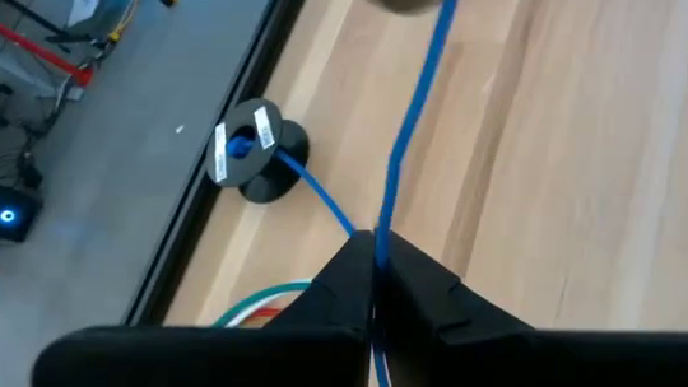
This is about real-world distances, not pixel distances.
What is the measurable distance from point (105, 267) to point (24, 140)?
59.22 inches

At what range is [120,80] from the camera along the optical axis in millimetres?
2334

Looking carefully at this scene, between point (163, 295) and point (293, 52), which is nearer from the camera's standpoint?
point (163, 295)

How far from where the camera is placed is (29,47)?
2.394 metres

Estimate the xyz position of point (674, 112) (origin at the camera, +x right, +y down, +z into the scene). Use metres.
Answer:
(0.154, -0.038, 0.193)

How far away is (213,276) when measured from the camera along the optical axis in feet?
0.964

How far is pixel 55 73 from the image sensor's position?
8.838ft

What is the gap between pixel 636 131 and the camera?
7.78 inches

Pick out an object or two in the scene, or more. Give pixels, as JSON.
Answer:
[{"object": "thin blue cord", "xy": [414, 117]}]

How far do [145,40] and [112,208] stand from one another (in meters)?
1.106

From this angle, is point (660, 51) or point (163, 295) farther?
point (163, 295)

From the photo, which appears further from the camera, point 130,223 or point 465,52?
point 130,223

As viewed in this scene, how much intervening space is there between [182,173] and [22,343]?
1068mm

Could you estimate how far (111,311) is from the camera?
5.253ft

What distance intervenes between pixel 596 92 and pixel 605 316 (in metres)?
0.112

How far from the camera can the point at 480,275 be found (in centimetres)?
20.8

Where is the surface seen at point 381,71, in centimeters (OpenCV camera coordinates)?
(2.6, -8.6, 29.0)

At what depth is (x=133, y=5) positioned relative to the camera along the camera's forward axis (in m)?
2.684
